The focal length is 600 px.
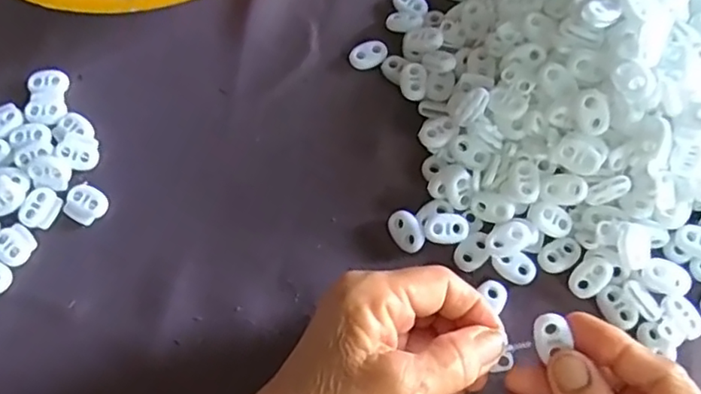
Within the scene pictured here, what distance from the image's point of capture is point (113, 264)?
31.3cm

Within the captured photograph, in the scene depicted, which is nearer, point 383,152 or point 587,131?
point 587,131

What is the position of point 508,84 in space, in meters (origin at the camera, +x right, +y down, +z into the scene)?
(0.081, -0.058, 0.311)

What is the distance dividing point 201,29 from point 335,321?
8.35 inches

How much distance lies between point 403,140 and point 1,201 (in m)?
0.216

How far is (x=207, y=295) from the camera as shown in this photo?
0.303 meters

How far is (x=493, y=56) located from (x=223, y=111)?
0.499 ft

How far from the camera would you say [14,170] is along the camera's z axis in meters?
0.324

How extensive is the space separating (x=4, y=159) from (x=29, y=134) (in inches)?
0.73

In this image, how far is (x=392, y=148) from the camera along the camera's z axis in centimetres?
33.0

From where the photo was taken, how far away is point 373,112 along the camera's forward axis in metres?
0.340

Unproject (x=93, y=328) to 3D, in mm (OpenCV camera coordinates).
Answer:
(-127, 65, 299)

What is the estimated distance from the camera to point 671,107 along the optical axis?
286 millimetres

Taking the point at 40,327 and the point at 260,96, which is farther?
the point at 260,96

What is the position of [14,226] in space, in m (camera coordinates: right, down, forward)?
(-0.176, 0.016, 0.317)

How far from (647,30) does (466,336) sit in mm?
171

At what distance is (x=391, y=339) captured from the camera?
24.0 cm

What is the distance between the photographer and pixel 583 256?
302 mm

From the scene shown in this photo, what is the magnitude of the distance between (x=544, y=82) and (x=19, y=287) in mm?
286

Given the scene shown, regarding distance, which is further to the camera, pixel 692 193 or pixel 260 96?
pixel 260 96

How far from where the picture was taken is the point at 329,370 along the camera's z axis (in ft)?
0.744
